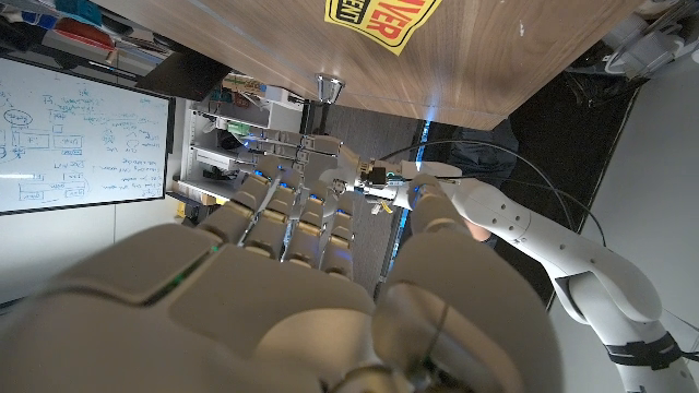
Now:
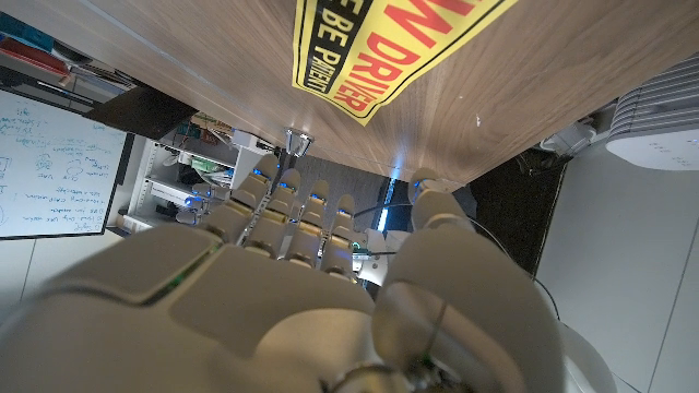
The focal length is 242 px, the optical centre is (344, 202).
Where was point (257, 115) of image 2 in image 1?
[288, 63]
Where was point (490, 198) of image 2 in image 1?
[536, 136]
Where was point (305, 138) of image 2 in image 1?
[336, 82]
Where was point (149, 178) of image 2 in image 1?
[193, 145]
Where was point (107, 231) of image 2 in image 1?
[167, 196]
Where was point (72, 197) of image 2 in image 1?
[135, 166]
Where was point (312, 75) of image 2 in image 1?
[345, 4]
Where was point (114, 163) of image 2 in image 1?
[162, 133]
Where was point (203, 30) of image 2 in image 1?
out of view
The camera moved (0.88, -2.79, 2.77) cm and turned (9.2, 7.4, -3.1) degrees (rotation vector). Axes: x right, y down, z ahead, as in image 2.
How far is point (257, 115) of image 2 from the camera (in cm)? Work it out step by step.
Match in image 1: (288, 63)
Lens distortion: small, but non-square pixels can throw off triangulation
Depth ≈ 51.7 cm
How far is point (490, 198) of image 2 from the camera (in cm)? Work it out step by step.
Match in image 1: (536, 136)
Lens distortion: small
Corrected for the turn = (536, 136) rotated by (-9.2, -7.4, 3.1) degrees = (487, 189)
Shift in y = 189 - 198 = -9 px, too small to triangulate
Depth ≈ 173.6 cm
